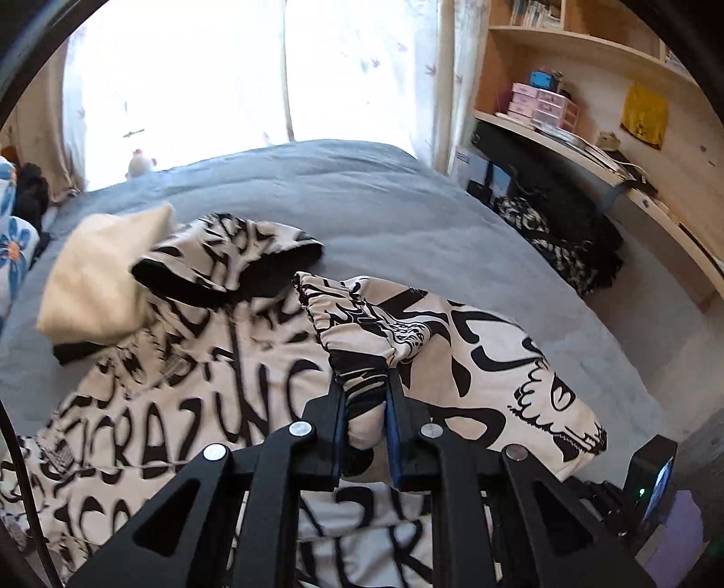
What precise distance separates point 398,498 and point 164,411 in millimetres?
289

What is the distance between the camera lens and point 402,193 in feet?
2.31

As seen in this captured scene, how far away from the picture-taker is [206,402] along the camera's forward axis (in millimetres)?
282

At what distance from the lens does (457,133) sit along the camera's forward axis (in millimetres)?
1095

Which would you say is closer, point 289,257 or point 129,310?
point 129,310

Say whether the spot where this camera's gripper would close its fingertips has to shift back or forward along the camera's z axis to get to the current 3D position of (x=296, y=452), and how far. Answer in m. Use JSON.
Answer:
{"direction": "back", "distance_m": 0.061}

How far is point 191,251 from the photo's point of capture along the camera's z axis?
35.3 cm

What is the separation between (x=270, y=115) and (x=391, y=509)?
1.28 meters

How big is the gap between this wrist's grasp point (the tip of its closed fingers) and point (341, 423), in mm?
45

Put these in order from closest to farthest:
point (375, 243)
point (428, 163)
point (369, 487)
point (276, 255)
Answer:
point (369, 487) < point (276, 255) < point (375, 243) < point (428, 163)

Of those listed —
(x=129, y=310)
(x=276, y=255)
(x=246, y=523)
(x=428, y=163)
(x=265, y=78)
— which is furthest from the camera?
(x=428, y=163)

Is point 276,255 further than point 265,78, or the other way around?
point 265,78

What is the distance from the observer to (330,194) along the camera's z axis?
664 millimetres

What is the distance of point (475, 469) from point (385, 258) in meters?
0.47

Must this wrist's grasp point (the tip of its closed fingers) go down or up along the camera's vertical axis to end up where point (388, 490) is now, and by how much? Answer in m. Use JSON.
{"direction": "down", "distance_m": 0.151}

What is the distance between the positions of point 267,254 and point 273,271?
33mm

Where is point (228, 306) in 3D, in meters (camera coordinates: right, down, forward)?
(-0.186, 0.000, 0.364)

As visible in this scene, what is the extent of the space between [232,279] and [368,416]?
380mm

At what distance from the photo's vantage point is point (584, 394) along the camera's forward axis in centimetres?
31.4

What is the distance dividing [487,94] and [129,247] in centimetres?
136.1

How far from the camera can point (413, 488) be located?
6.5cm

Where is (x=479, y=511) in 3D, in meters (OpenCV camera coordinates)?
(0.027, 0.046, 0.045)

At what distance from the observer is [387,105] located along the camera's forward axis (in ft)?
3.32

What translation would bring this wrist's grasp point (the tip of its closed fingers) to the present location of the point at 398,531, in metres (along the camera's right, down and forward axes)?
(0.038, 0.183, 0.071)

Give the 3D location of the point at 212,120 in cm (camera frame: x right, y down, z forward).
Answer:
(-62.8, -79.4, 86.2)

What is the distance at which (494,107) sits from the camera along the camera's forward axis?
88.5 centimetres
